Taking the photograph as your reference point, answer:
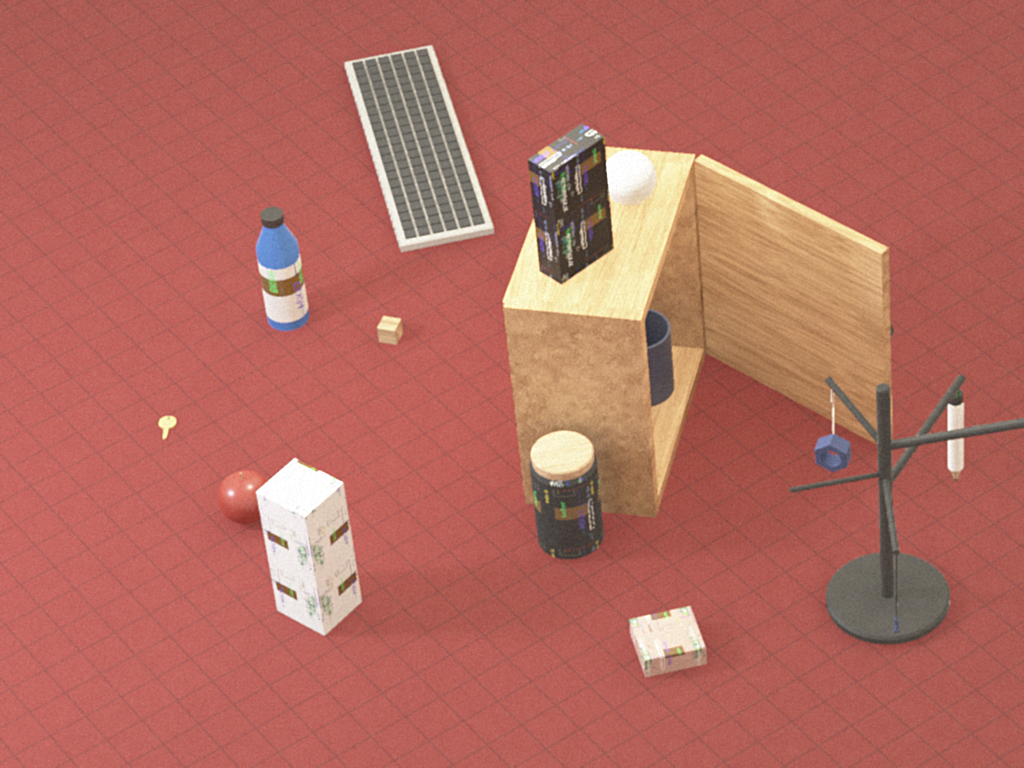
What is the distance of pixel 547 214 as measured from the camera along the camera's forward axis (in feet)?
14.335

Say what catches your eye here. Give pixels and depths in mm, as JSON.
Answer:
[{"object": "jar", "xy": [566, 495], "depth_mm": 4464}, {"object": "ball", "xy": [630, 178], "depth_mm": 4486}]

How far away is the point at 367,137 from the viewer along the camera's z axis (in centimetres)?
519.0

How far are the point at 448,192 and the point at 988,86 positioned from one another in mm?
779

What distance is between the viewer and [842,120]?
16.893 ft

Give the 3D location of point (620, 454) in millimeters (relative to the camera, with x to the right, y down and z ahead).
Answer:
(133, 87, 4528)

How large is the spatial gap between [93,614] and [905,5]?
1.581 meters

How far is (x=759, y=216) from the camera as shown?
4.559 meters

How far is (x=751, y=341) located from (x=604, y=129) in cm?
57.9

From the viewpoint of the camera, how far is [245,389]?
483.1 centimetres

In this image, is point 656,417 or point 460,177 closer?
point 656,417

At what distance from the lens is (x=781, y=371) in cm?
470.7

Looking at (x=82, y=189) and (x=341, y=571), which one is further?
(x=82, y=189)

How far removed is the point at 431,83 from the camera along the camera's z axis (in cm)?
526.4

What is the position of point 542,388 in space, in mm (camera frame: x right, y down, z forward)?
(37, 5, 4485)

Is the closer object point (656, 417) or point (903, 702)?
point (903, 702)

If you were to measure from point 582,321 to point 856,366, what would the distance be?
39.8cm

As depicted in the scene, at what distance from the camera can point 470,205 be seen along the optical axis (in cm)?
505.0
